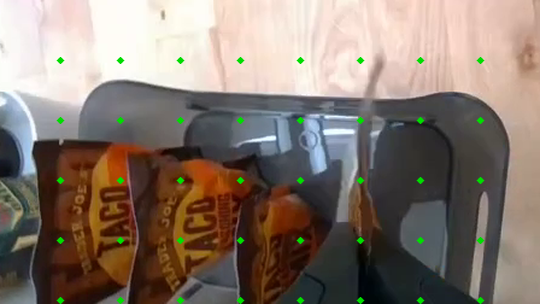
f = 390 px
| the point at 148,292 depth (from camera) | 15 cm |
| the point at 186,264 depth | 17 cm |
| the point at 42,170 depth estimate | 16 cm |
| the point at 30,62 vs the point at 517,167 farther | the point at 30,62 |
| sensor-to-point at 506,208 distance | 21 cm |
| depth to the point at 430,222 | 22 cm |
